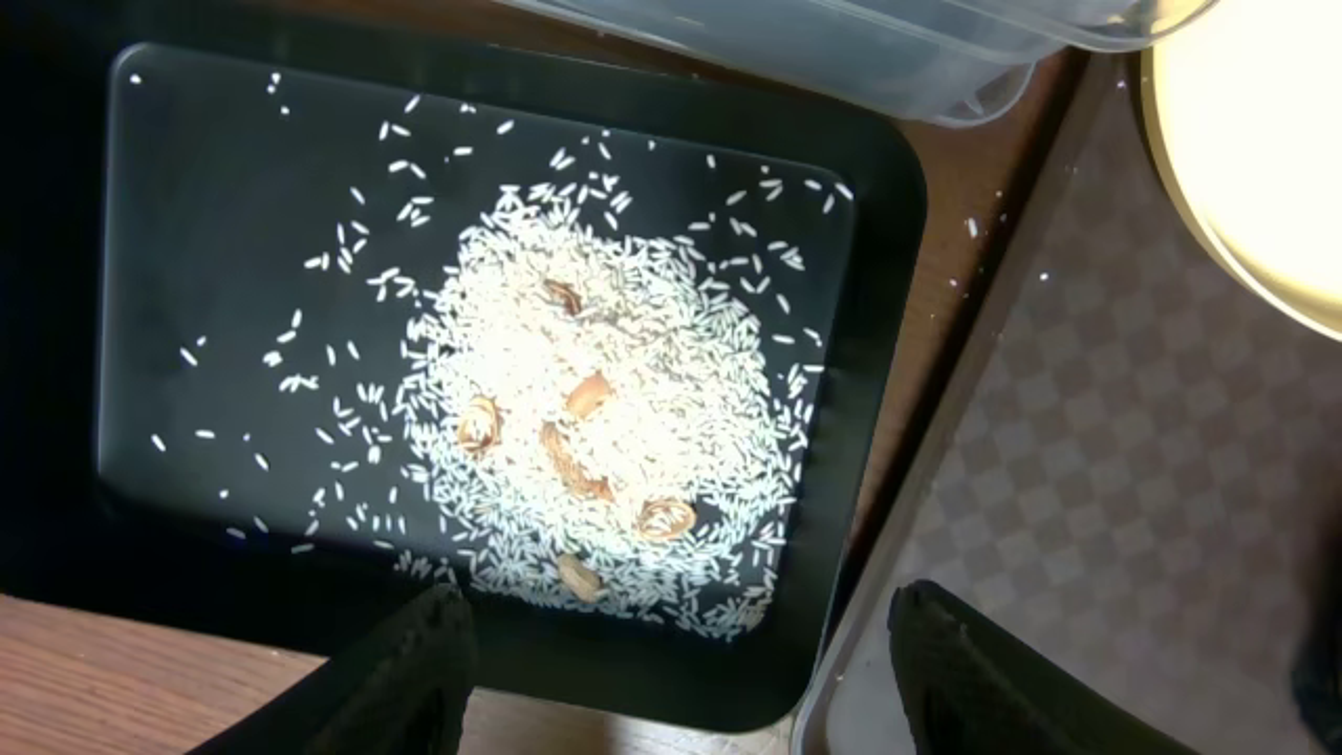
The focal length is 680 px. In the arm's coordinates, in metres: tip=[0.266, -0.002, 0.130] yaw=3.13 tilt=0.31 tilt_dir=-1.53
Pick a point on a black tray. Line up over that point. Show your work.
Black tray: pixel (95, 554)
Going straight down, the gripper lands at: (679, 422)
Offset right in the image ≈ -0.205 m
Offset up in the image ≈ -0.050 m
Image right, in the arm's axes = (cos(yaw), sin(yaw)) = (cos(3.13), sin(3.13)) = (-1.000, 0.012)
Image up, in the arm's axes = (-sin(yaw), cos(yaw)) = (-0.012, -1.000)
Move = offset right × image right + offset up × image up = -0.205 × (-1.000, 0.012) + (-0.050) × (-0.012, -1.000) = (0.206, 0.048) m
Goal = tip + move = (0.266, -0.002) + (0.206, 0.048) = (0.472, 0.046) m
Length of the move = √(0.206² + 0.048²) = 0.212 m
Lined up to begin with (within 0.02 m)? 0.212 ≥ 0.02, so no
